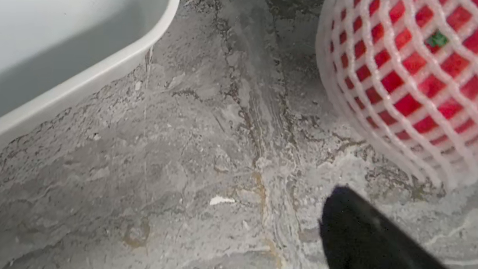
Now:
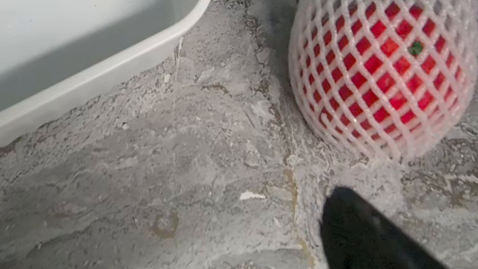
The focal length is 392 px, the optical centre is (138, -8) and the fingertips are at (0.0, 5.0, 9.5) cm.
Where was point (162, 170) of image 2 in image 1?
[133, 179]
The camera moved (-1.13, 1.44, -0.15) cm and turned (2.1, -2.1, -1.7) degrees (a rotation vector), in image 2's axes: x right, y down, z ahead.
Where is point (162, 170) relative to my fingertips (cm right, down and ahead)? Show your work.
In image 1: (133, 179)
Lens distortion: small
With the camera's turn undone = (133, 179) rotated by (-2.1, 2.1, 1.7) degrees = (142, 197)
Shift in y = 197 - 170 = 27 px
Pixels from centre = 197 - (-8) = 205 px
Depth = (focal length · move down - pixels from centre · move ahead) / shift = (392 · 1.44 - 205 · (-0.15)) / 27 = (564.48 - (-30.75)) / 27 = 595.23 / 27 = 22.0 cm
Right of the camera ≈ 1.3 cm
Down from the camera ≈ 9.3 cm
Offset = (right, down, depth) - fingertips = (1.3, 9.3, 22.0) - (0.0, 5.0, 9.5) = (1.3, 4.3, 12.5) cm
Between the fingers? no
